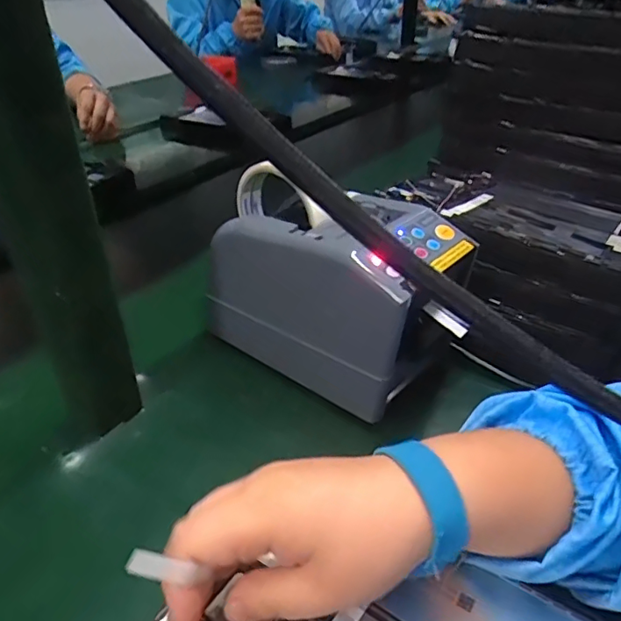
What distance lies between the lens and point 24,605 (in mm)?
287

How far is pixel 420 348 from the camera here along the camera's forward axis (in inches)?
14.97

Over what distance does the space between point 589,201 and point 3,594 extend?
0.597 metres

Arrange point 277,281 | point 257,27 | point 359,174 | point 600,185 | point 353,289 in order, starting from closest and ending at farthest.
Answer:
1. point 353,289
2. point 277,281
3. point 600,185
4. point 359,174
5. point 257,27

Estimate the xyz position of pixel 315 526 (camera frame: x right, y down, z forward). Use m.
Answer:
(0.002, 0.086, 0.209)

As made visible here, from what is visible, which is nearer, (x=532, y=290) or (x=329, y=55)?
(x=532, y=290)

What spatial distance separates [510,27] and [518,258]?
373 mm

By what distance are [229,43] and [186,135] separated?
84.9cm

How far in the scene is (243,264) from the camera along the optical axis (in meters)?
0.418

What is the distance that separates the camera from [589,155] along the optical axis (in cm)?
58.6

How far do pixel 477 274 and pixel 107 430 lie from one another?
319 millimetres

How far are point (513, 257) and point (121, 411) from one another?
327mm

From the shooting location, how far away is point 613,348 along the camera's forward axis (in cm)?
41.9

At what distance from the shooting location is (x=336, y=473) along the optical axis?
0.728 feet

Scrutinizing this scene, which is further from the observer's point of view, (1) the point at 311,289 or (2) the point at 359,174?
(2) the point at 359,174

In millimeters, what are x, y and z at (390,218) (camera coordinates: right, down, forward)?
(62, -71, 412)

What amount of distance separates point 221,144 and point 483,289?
805 millimetres

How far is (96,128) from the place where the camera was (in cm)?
108.0

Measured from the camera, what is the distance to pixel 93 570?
0.975 ft

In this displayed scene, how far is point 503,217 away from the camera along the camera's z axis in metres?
0.467

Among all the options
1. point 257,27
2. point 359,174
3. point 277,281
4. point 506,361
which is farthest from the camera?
point 257,27

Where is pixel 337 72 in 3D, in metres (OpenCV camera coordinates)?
(0.085, -0.760, 1.709)

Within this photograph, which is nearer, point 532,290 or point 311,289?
point 311,289
